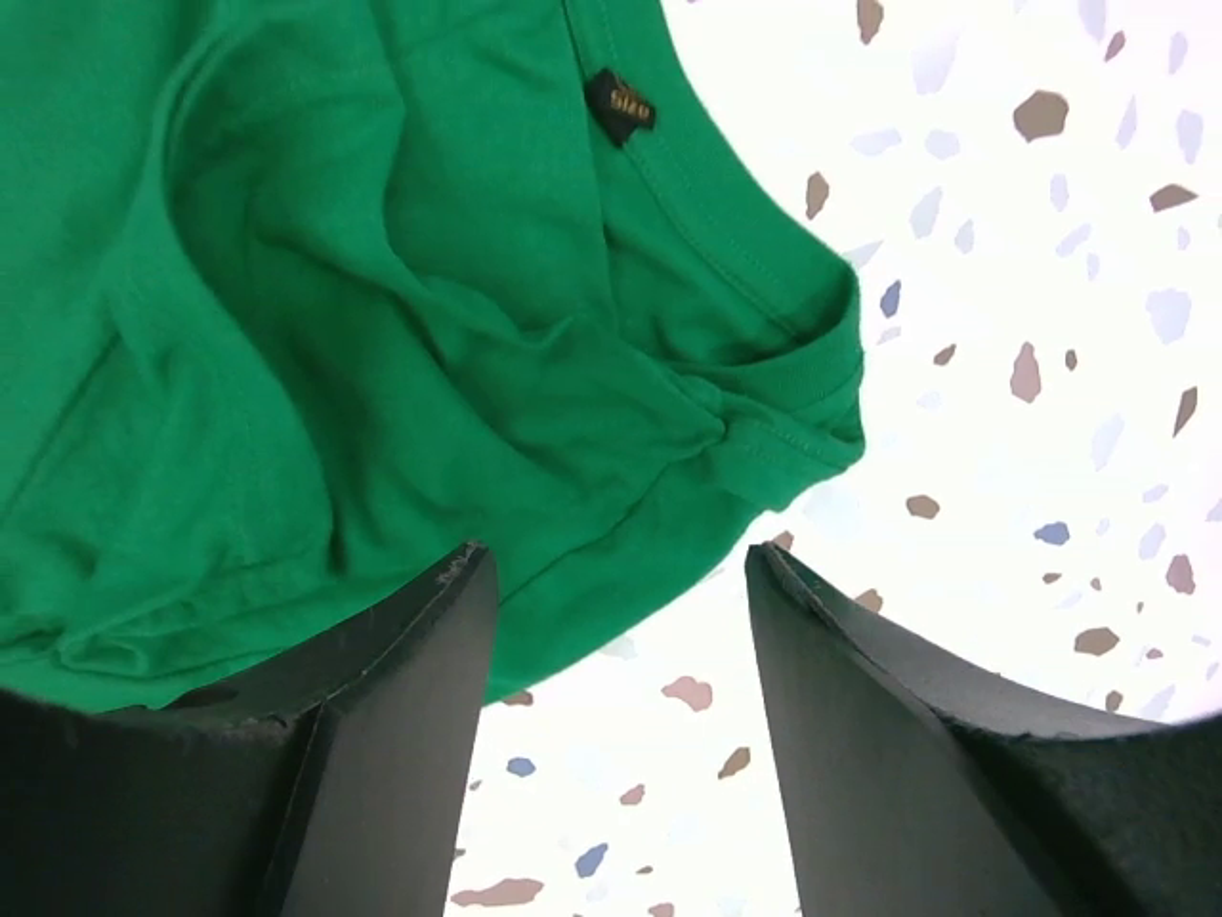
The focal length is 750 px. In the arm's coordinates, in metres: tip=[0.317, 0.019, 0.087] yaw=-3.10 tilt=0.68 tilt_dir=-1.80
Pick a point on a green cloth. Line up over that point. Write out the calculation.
Green cloth: pixel (354, 310)
Where the gripper would land: (573, 485)
Gap right in the image ≈ -0.055 m
Gap up in the image ≈ 0.048 m
Image right, in the arm's axes = (cos(yaw), sin(yaw)) = (cos(-3.10), sin(-3.10)) = (-0.999, -0.042)
Image up, in the arm's axes = (-sin(yaw), cos(yaw)) = (0.042, -0.999)
Move = gap right × image right + gap up × image up = -0.055 × (-0.999, -0.042) + 0.048 × (0.042, -0.999) = (0.057, -0.046) m
Goal = tip + move = (0.317, 0.019) + (0.057, -0.046) = (0.374, -0.027) m
Length of the move = √(0.057² + (-0.046)²) = 0.073 m
Lined up already (within 0.02 m)? 0.073 ≥ 0.02, so no
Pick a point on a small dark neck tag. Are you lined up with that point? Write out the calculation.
Small dark neck tag: pixel (621, 109)
Where the gripper would land: (573, 485)
Gap right in the image ≈ 0.014 m
Gap up in the image ≈ 0.098 m
Image right, in the arm's axes = (cos(yaw), sin(yaw)) = (cos(-3.10), sin(-3.10)) = (-0.999, -0.042)
Image up, in the arm's axes = (-sin(yaw), cos(yaw)) = (0.042, -0.999)
Move = gap right × image right + gap up × image up = 0.014 × (-0.999, -0.042) + 0.098 × (0.042, -0.999) = (-0.010, -0.098) m
Goal = tip + move = (0.317, 0.019) + (-0.010, -0.098) = (0.307, -0.079) m
Length of the move = √((-0.010)² + (-0.098)²) = 0.099 m
Lined up (within 0.02 m)? 0.099 ≥ 0.02, so no
